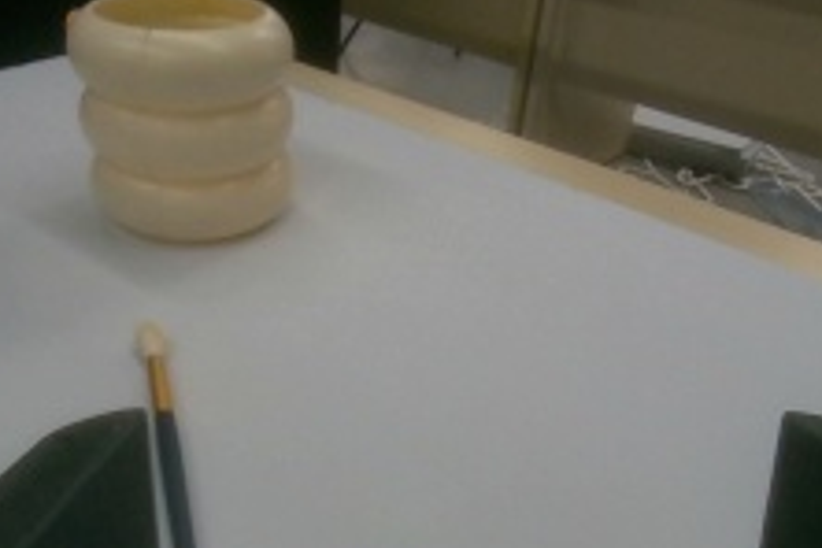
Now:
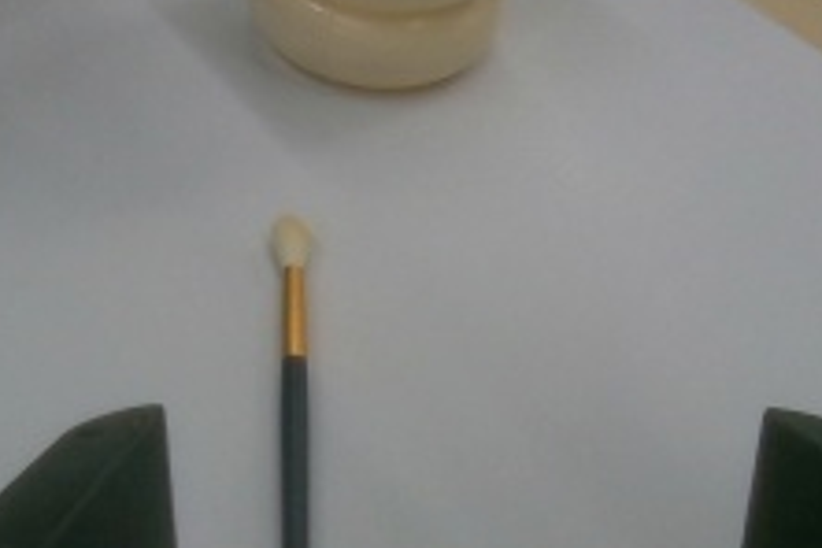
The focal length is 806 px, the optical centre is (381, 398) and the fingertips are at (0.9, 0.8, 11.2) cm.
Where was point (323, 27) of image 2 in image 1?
[155, 199]
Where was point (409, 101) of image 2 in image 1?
[234, 246]
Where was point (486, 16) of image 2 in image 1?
[282, 178]
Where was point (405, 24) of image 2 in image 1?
[220, 186]
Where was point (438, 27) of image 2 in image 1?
[247, 186]
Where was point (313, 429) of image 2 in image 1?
[187, 465]
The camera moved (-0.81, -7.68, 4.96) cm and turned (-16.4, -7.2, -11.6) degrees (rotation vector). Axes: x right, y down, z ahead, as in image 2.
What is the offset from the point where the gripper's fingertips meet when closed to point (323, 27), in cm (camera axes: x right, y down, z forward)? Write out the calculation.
Match in image 1: (155, 199)
Lens distortion: small
Corrected for the turn = (155, 199) rotated by (16.4, 7.2, 11.6) degrees = (313, -100)
Shift in y = -100 − 27 = -127 px
Pixels from centre = -100 − 398 = -498 px
Depth = (focal length × move down − pixels from centre × move ahead) / shift = (806 × (-7.68) − (-498) × 4.96) / (-127) = (-6190.08 − (-2470.08)) / (-127) = -3720 / (-127) = 29.3 cm
Right of the camera = (x − centre x) × depth / focal length = (323 − 381) × 29.3 / 806 = -2.1 cm
Down from the camera = (y − centre y) × depth / focal length = (27 − 398) × 29.3 / 806 = -13.5 cm
Offset = (right, down, depth) − fingertips = (-2.1, -13.5, 29.3) − (0.9, 0.8, 11.2) = (-3.0, -14.3, 18.1) cm
Would closing now pinch that exact spot? no
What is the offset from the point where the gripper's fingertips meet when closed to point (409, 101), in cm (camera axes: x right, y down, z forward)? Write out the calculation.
Match in image 1: (234, 246)
Lens distortion: small
Corrected for the turn = (234, 246) rotated by (16.4, 7.2, 11.6) degrees = (388, -29)
Shift in y = -29 − 101 = -130 px
Pixels from centre = -29 − 398 = -427 px
Depth = (focal length × move down − pixels from centre × move ahead) / shift = (806 × (-7.68) − (-427) × 4.96) / (-130) = (-6190.08 − (-2117.92)) / (-130) = -4072.16 / (-130) = 31.3 cm
Right of the camera = (x − centre x) × depth / focal length = (409 − 381) × 31.3 / 806 = 1.1 cm
Down from the camera = (y − centre y) × depth / focal length = (101 − 398) × 31.3 / 806 = -11.5 cm
Offset = (right, down, depth) − fingertips = (1.1, -11.5, 31.3) − (0.9, 0.8, 11.2) = (0.2, -12.3, 20.1) cm
Would closing now pinch that exact spot? no
